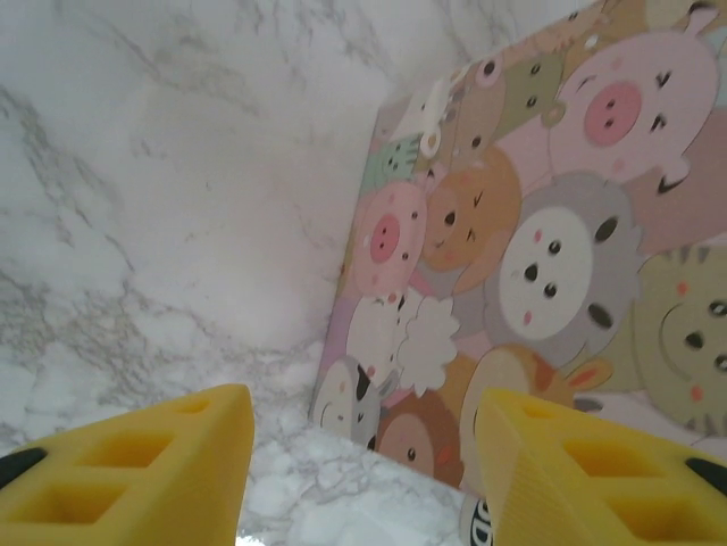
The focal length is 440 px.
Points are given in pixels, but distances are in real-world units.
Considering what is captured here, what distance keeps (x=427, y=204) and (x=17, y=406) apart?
0.662 ft

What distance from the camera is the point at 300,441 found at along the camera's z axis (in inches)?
10.12

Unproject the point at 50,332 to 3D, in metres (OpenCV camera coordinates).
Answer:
(-0.130, 0.025, 0.183)

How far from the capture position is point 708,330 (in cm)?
11.9

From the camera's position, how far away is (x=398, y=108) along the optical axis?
280mm

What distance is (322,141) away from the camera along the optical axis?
0.270m

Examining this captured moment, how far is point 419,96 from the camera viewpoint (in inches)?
10.48

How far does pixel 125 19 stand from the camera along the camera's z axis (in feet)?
0.663

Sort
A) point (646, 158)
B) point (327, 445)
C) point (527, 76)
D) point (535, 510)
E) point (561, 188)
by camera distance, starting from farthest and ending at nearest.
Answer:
point (327, 445)
point (527, 76)
point (561, 188)
point (646, 158)
point (535, 510)

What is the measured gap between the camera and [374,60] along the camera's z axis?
0.296m

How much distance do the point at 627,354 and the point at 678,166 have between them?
2.41 inches

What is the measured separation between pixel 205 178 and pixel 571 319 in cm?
18.0

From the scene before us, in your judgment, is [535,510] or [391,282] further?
[391,282]

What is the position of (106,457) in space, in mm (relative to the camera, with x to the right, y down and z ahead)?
(-39, 29, 67)

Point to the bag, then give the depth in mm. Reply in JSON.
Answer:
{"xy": [534, 228], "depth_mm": 173}

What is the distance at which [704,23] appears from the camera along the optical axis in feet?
0.484

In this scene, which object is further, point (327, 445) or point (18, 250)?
point (327, 445)

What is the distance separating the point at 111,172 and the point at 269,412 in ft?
0.476
